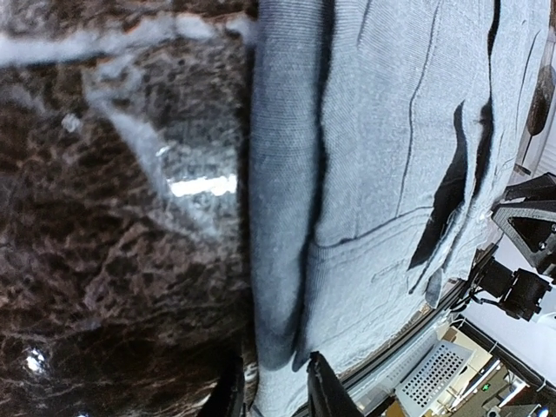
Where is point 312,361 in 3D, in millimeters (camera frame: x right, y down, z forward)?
(13, 47, 84)

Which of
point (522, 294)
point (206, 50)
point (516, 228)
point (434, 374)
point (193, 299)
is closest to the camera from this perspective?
point (206, 50)

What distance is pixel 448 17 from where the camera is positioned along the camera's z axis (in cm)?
6.0

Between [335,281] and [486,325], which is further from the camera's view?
[486,325]

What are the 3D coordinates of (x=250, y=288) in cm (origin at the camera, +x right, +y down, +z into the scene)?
(-0.5, 2.1, 7.8)

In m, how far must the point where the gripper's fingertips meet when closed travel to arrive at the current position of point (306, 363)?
0.016

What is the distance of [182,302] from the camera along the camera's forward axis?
0.065m

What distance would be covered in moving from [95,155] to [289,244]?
43 millimetres

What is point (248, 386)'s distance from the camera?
11.0cm

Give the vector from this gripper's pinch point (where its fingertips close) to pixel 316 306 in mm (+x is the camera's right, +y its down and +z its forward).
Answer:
(10, -27, -13)

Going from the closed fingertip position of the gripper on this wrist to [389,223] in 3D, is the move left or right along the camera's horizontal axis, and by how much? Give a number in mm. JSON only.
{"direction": "right", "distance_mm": 33}

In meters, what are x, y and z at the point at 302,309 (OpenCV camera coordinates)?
(0.009, 0.028, 0.081)

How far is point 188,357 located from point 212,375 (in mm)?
19

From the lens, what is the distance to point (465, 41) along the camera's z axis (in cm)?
6.8

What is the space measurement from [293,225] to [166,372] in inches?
2.25

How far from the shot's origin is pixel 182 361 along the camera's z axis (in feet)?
0.249

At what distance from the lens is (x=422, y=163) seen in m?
0.082

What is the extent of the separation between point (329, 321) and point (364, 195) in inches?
1.76

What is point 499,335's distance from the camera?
2.003 ft

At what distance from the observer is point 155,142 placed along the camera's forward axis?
45 millimetres

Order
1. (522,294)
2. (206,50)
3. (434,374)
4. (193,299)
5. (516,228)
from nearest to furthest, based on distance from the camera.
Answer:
(206,50) < (193,299) < (516,228) < (522,294) < (434,374)

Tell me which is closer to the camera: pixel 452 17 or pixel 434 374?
pixel 452 17

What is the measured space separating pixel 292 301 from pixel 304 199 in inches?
1.22

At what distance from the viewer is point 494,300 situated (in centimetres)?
47.0

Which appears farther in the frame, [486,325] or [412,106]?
[486,325]

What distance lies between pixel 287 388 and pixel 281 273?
7.3 centimetres

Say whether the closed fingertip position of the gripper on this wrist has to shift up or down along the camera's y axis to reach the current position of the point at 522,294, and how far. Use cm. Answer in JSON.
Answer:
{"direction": "down", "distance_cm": 9.9}
